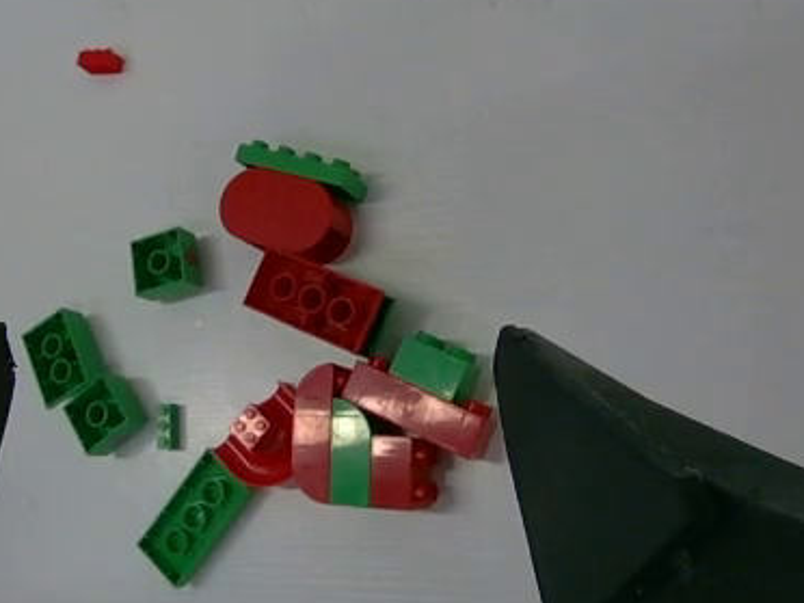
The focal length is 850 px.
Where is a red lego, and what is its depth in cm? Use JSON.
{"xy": [299, 292], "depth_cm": 39.8}
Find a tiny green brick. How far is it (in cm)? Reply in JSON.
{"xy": [212, 498], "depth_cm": 42.5}
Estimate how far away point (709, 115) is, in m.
0.380
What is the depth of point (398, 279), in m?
0.421
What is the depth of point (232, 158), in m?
0.478
